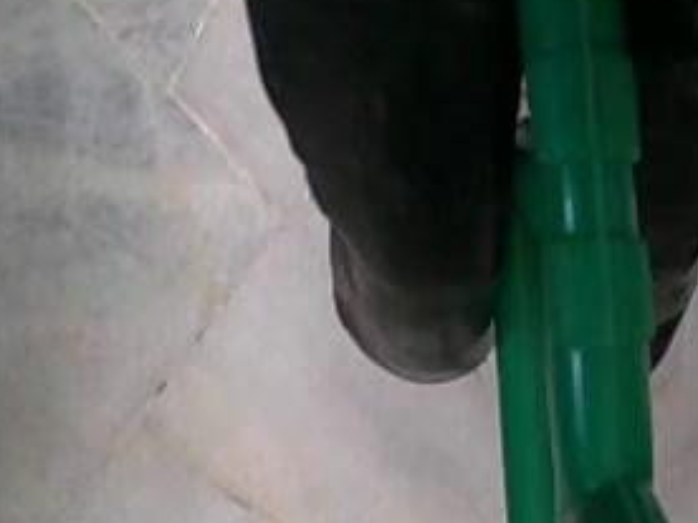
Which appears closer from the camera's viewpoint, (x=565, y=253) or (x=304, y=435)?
(x=565, y=253)

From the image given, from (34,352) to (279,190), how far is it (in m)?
0.181

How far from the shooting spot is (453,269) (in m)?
0.074

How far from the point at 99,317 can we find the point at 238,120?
0.148 metres

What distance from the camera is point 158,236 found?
639 millimetres

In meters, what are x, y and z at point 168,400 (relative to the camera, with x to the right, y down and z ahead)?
(-0.110, 0.087, 0.632)

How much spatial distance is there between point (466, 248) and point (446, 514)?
56.9 centimetres

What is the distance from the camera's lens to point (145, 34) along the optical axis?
645 mm

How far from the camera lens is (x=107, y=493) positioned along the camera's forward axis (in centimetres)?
63.4

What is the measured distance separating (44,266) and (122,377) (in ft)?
0.274

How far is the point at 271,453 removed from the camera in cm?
62.6

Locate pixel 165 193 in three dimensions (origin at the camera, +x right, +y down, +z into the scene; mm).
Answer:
(-110, -40, 643)

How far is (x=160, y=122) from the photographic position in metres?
0.644

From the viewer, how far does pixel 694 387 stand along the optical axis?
0.605 meters

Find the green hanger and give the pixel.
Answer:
(600, 519)

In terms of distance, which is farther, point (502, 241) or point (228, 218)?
point (228, 218)

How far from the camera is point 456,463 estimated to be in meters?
0.617
